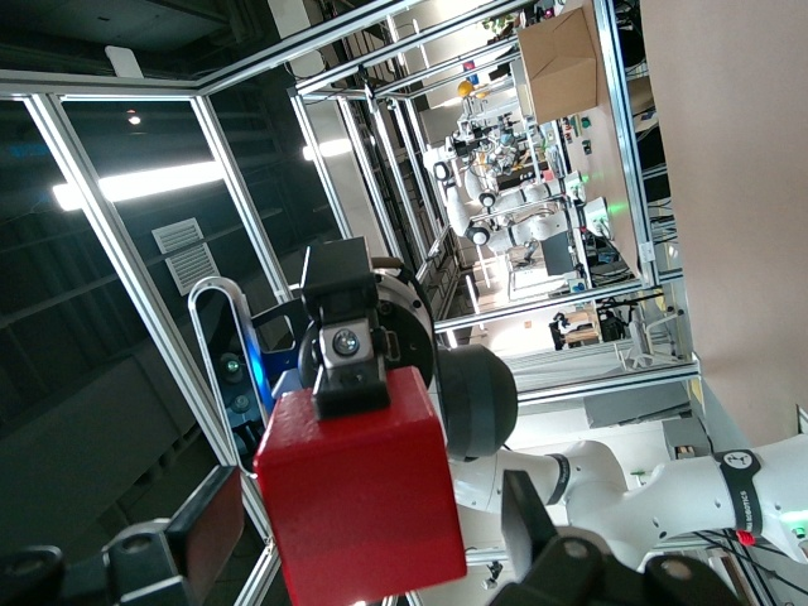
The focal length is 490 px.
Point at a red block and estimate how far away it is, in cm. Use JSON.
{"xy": [357, 493], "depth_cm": 13.7}
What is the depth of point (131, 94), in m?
1.174
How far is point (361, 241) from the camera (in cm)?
22.0
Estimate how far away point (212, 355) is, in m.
0.283
